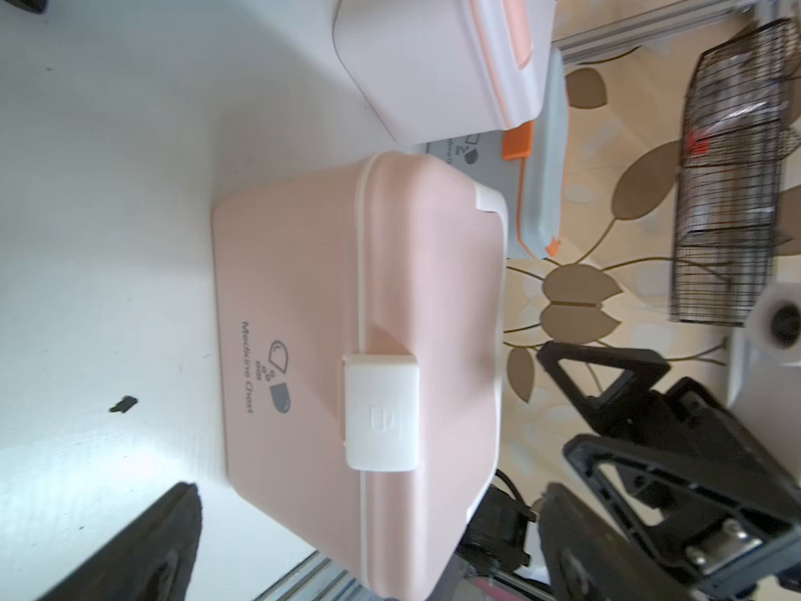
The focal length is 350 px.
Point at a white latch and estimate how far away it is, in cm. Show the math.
Position in the image: (380, 377)
Edges: (382, 355), (382, 471)
Size in pixels = 471 - 355 = 116 px
Actual size: about 4.6 cm
Depth = focal length * actual size / size in pixels = 350 * 4.6 / 116 = 13.9 cm
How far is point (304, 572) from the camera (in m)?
0.324
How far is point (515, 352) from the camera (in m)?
0.751
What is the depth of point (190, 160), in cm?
21.4
